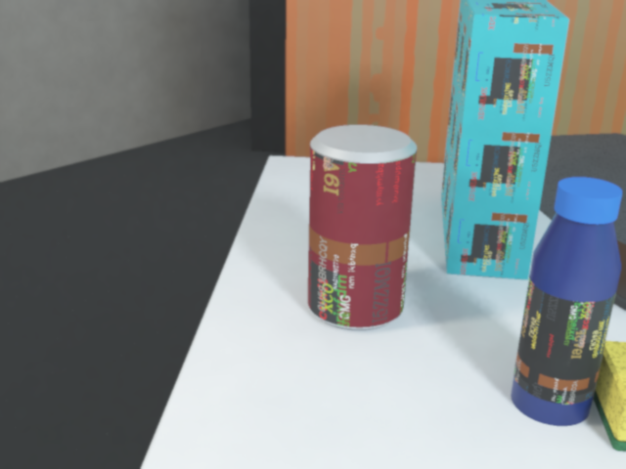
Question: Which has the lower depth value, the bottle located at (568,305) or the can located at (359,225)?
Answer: The bottle

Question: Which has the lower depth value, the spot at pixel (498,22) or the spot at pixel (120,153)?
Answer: The spot at pixel (498,22)

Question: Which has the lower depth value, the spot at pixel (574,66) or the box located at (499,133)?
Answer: The box located at (499,133)

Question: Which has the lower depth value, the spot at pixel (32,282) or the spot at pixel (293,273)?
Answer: The spot at pixel (293,273)

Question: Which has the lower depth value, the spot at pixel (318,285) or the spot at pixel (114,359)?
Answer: The spot at pixel (318,285)

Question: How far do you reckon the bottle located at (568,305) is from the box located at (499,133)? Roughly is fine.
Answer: Roughly 17 centimeters

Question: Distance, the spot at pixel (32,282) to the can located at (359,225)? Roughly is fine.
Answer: Roughly 178 centimeters

